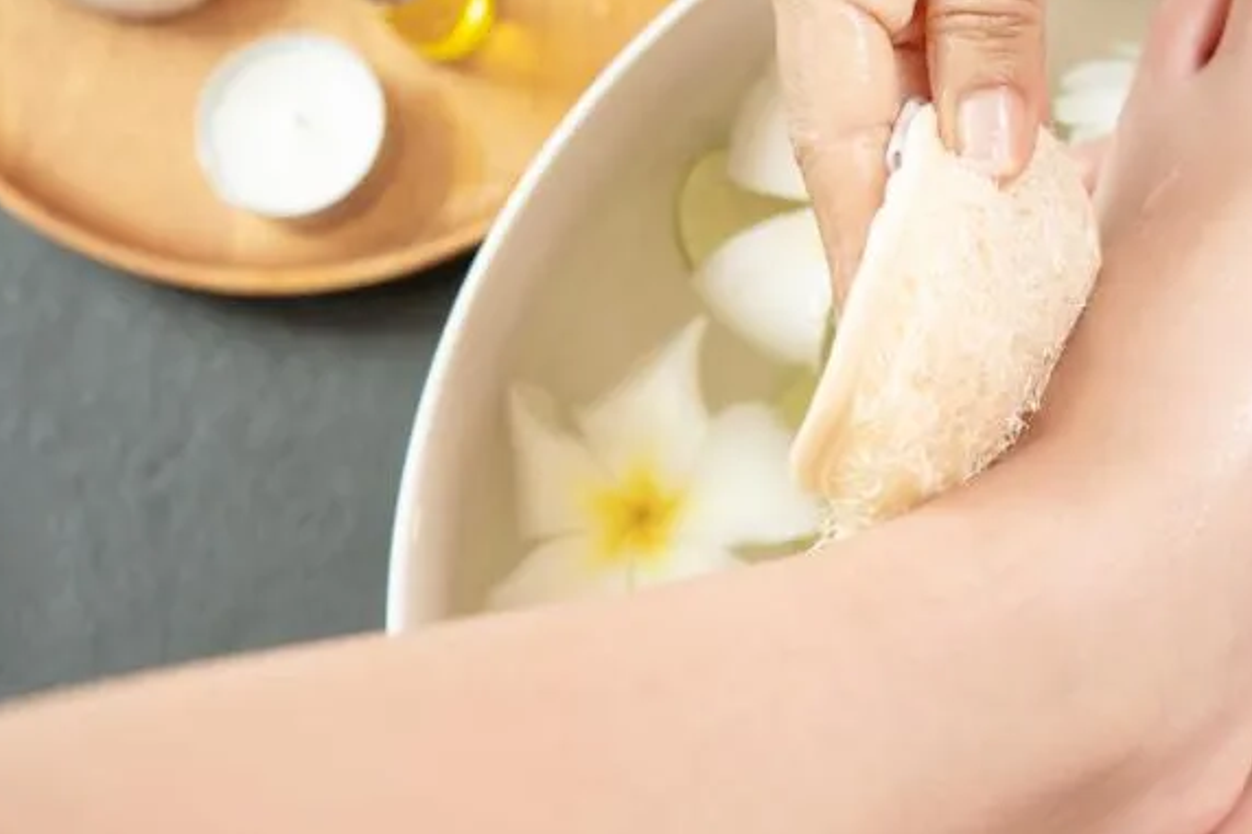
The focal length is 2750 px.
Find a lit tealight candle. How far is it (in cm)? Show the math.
Pixel: (290, 125)
Edge pixels: (206, 178), (373, 75)
Apparent size = √((373 − 206)² + (178 − 75)²) = 196 px
Actual size ≈ 4.2 cm
Depth = focal length × actual size ÷ apparent size = 2750 × 4.2 ÷ 196 = 58.9 cm
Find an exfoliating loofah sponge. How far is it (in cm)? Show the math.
Pixel: (944, 327)
Edge pixels: (843, 533), (1045, 134)
Apparent size = √((1045 − 843)² + (533 − 134)²) = 447 px
Actual size ≈ 7.3 cm
Depth = focal length × actual size ÷ apparent size = 2750 × 7.3 ÷ 447 = 44.9 cm
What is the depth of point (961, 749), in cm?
42.5
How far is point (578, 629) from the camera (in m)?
0.392
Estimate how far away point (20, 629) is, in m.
0.636
